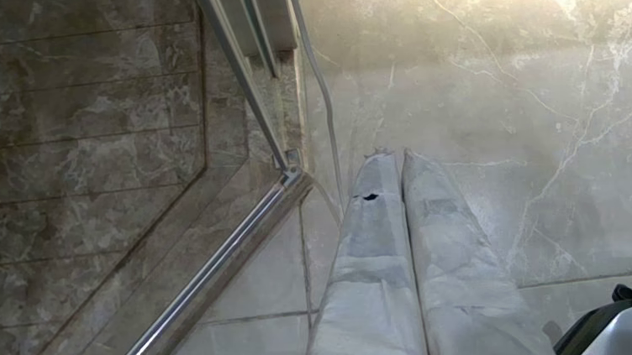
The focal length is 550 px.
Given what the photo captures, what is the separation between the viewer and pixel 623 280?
647 mm

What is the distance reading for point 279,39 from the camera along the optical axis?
0.695 m

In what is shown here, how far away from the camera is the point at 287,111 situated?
2.347 feet

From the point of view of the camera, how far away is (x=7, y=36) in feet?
2.600

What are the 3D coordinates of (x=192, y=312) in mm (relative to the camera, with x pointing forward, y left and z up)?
(652, 147, -161)

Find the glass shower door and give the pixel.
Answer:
(64, 137)

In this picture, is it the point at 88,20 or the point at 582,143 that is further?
the point at 88,20

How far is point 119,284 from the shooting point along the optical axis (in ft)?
2.212

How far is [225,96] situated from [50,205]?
0.262 meters

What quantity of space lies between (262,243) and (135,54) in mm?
321

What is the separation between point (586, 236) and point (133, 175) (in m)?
0.584

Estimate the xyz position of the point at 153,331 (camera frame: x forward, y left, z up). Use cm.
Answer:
(63.8, 18.9, -17.9)

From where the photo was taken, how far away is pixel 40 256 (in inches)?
26.99

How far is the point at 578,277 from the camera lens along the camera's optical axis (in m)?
0.653

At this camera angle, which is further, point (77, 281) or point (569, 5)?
point (569, 5)

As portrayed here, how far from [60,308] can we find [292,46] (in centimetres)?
43.4

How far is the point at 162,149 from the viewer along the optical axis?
729mm
